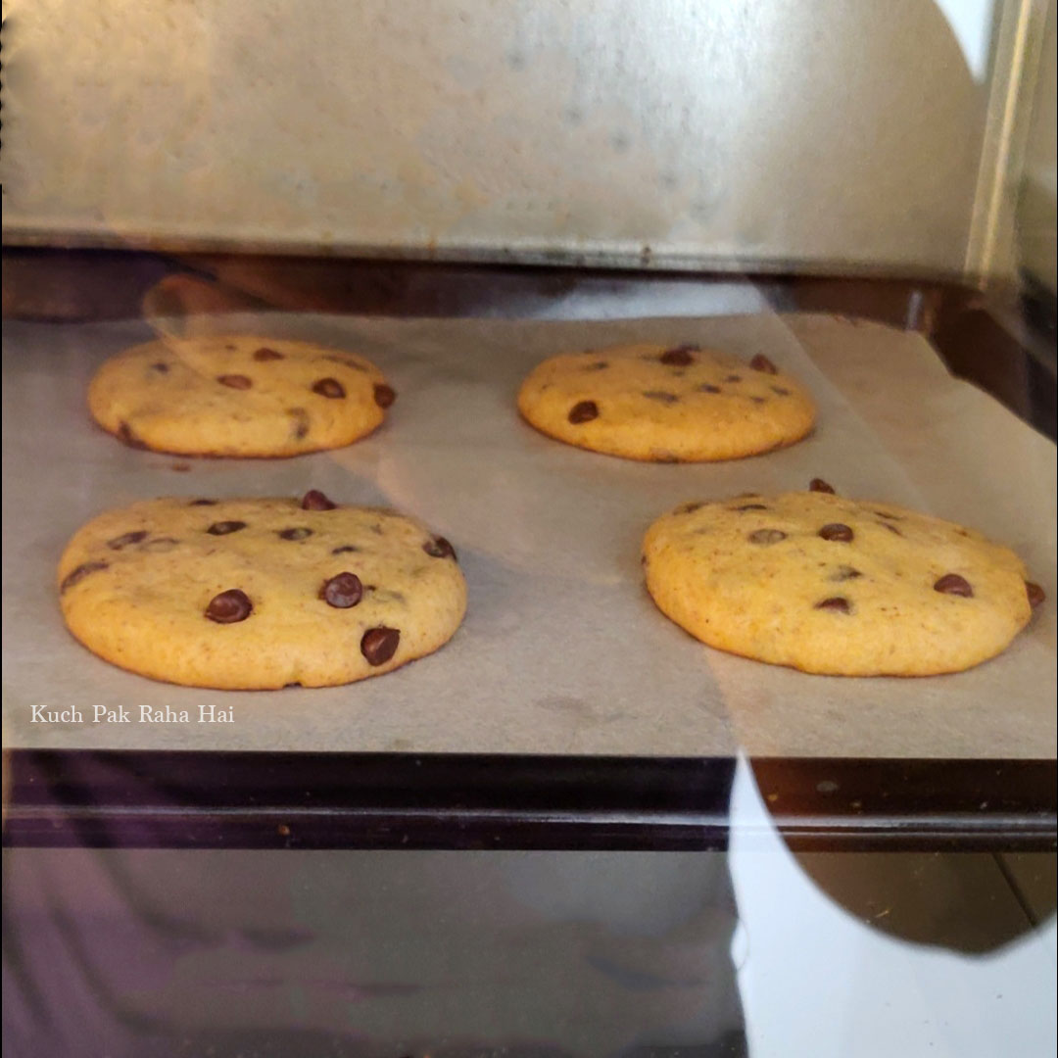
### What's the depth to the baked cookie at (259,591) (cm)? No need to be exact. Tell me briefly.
Roughly 41 centimetres from the viewpoint.

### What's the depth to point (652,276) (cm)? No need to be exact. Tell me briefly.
Roughly 42 centimetres from the viewpoint.

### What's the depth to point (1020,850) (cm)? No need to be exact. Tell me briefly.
Roughly 35 centimetres from the viewpoint.

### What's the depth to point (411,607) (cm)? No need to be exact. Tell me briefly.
Roughly 41 centimetres from the viewpoint.

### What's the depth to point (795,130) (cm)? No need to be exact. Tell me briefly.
Roughly 37 centimetres from the viewpoint.

